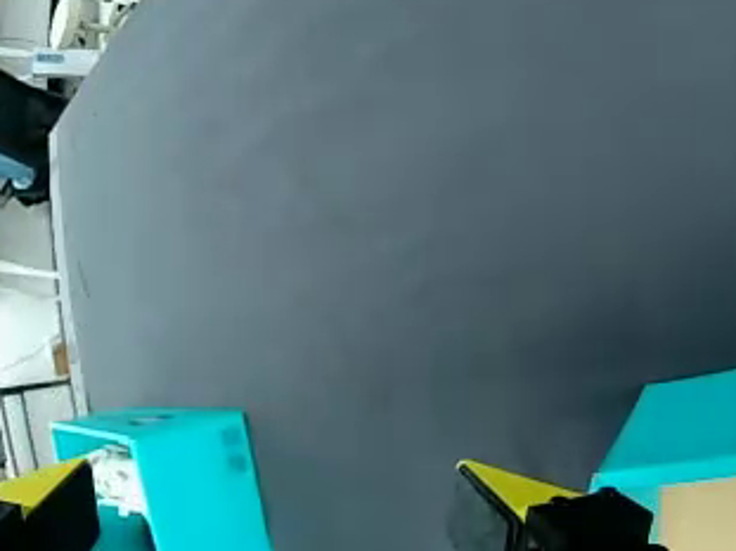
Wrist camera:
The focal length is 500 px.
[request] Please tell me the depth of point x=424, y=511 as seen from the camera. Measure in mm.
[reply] approximately 385 millimetres
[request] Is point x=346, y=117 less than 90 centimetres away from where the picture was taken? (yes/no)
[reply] yes
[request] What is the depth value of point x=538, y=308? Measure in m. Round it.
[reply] approximately 0.33 metres
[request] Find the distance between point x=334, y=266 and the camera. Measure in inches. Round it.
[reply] approximately 17 inches
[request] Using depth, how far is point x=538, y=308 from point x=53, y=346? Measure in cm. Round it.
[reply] approximately 323 centimetres
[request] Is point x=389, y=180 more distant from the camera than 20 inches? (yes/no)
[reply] no
